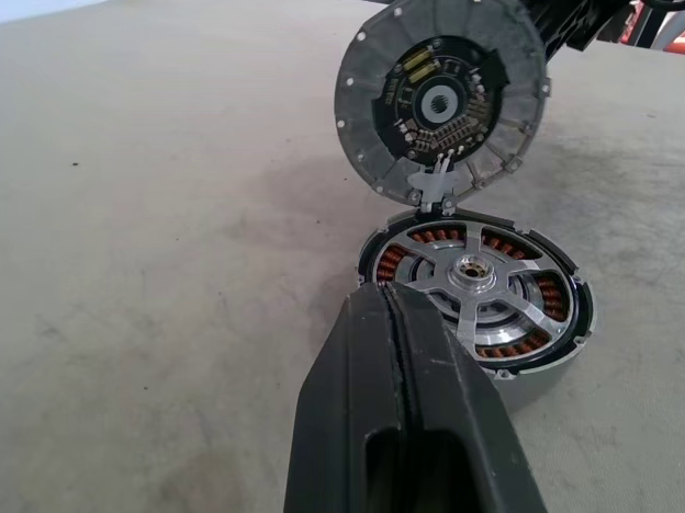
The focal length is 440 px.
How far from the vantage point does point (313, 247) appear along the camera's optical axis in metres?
0.23

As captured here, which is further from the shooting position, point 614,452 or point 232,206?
point 232,206

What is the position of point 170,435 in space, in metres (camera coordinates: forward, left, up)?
(0.149, 0.060, -0.063)

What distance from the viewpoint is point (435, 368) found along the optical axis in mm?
66

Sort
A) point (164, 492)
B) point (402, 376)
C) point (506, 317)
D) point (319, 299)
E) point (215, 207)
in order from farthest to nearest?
1. point (215, 207)
2. point (319, 299)
3. point (506, 317)
4. point (164, 492)
5. point (402, 376)

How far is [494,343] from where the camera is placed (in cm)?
15.8

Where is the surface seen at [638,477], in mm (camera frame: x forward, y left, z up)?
(145, -102, -76)

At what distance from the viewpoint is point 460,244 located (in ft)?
0.63

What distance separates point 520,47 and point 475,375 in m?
0.15

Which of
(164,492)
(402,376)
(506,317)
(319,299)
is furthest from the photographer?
(319,299)

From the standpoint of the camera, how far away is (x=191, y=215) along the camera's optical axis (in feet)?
0.81

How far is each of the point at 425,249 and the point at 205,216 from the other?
13.1cm

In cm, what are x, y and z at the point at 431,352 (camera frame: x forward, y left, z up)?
(6.9, -1.5, -1.5)

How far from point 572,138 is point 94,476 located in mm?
377

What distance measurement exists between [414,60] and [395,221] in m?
0.07

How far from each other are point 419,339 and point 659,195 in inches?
11.68

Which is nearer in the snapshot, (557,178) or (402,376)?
(402,376)

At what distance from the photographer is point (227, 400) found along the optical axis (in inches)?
6.31

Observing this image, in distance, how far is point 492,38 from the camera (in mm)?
166

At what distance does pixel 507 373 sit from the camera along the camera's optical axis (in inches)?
5.91

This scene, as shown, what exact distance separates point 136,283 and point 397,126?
14.2 cm

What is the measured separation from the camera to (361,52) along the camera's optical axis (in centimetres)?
17.4

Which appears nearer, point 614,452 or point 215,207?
point 614,452
